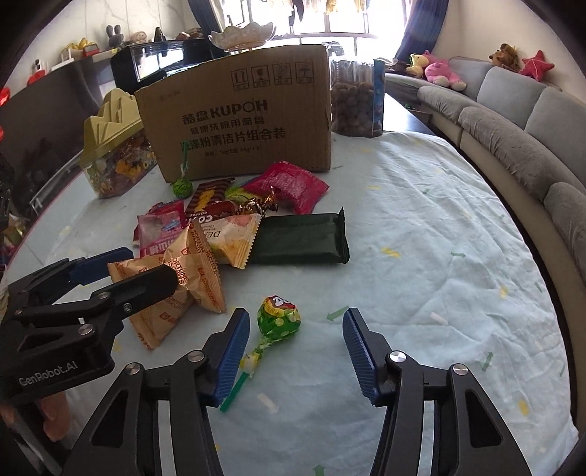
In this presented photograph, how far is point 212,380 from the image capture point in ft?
0.222

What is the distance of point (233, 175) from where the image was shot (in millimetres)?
270

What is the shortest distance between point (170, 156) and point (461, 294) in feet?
1.138

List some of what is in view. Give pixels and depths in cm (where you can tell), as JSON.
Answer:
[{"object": "grey sofa", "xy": [513, 121]}, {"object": "green lollipop", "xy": [278, 316], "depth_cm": 11.7}, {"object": "dark green bar", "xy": [300, 238], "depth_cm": 17.1}]

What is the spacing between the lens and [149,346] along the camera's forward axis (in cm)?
12.4

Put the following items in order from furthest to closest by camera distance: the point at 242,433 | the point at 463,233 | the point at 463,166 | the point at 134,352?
the point at 463,166 > the point at 463,233 > the point at 134,352 > the point at 242,433

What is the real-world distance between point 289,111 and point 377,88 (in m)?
0.191

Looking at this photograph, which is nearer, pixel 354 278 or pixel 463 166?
pixel 354 278

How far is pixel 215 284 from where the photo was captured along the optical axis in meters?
0.139

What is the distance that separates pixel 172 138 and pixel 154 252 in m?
0.155

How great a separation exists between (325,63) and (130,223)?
0.290 m

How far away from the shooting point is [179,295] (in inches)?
5.06

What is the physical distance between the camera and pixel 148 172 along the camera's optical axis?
0.337 m

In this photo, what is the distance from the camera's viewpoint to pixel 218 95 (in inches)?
7.24

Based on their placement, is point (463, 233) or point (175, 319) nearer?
point (175, 319)

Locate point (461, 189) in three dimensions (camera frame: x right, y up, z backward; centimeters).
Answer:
(20.8, 7.9, -22.1)

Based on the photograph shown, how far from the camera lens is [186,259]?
0.133 meters

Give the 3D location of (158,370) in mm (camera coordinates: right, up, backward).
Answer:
(-54, -47, -68)
